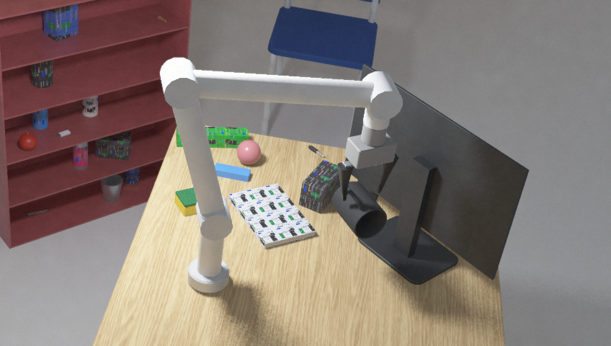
The ball at (248,152) lies at roughly 8.8 feet from the camera.
The distance from the camera to point (70,4) is 10.5 feet.
Looking through the camera, point (574,101) is about 16.4 feet away.
The estimated depth of the box at (320,187) from the camera is 8.4 feet.
